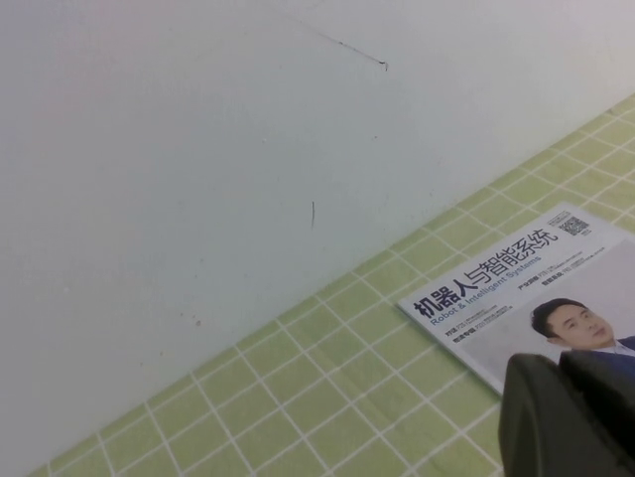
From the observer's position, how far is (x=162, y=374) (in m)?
0.58

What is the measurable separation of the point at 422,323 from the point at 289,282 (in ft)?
0.45

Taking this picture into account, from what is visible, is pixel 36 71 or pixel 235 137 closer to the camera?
pixel 36 71

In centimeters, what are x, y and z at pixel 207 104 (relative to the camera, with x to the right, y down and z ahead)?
(-8.2, -11.0, 46.6)

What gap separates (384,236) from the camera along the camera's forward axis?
64.1cm

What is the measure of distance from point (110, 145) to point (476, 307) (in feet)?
1.20

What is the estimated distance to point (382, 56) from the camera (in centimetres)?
52.3

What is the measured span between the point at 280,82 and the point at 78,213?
7.40 inches

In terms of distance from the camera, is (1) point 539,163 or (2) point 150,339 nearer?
(2) point 150,339

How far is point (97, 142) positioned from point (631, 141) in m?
0.62

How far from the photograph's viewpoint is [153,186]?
0.48 metres

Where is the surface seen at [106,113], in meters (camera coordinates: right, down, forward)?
(-0.147, -0.094, 0.428)

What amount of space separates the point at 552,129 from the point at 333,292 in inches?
12.28

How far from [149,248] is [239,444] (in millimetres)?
191

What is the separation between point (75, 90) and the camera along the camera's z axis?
0.41 metres

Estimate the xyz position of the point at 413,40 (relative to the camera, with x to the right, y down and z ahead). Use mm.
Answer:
(87, -181, 529)

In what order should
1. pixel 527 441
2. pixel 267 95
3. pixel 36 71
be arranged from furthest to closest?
pixel 267 95, pixel 36 71, pixel 527 441

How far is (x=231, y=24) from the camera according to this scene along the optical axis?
444mm

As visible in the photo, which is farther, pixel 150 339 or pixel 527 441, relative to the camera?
pixel 150 339

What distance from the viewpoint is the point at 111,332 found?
0.53 m

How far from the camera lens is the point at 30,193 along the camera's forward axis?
0.43m

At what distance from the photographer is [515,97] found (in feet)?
2.06

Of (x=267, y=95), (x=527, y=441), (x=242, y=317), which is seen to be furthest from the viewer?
(x=242, y=317)
